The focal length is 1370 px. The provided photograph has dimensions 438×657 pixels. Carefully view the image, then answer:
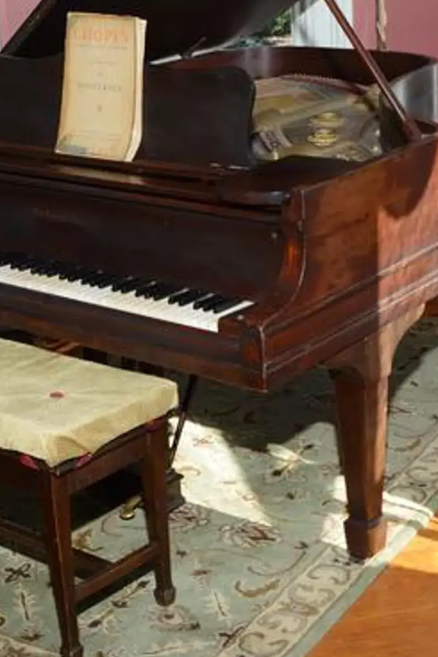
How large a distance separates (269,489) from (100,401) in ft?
3.13

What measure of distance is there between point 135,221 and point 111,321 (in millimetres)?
236

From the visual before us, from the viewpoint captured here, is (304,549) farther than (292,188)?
Yes

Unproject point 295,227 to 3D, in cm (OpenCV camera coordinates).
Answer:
(15, -20, 271)

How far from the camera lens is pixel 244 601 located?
3071 mm

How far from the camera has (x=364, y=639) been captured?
2916 millimetres

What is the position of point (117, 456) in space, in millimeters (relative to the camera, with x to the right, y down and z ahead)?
(-205, 259, 2810)

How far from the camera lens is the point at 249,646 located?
2896 millimetres

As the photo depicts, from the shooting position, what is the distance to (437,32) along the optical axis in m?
5.61

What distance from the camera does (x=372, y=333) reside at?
118 inches

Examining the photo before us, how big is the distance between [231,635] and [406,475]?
34.1 inches

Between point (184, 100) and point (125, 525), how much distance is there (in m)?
1.12

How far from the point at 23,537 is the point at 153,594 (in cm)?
32

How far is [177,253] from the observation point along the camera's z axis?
2.92 meters

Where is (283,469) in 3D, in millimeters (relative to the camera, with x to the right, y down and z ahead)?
(174, 379, 3716)

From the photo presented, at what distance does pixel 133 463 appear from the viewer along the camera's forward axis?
3.24 m

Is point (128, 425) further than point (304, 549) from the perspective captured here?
No

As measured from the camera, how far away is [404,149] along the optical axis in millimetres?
3038

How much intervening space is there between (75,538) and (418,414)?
3.72 ft

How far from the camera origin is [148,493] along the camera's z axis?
2960 millimetres

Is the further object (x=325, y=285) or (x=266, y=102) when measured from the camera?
(x=266, y=102)
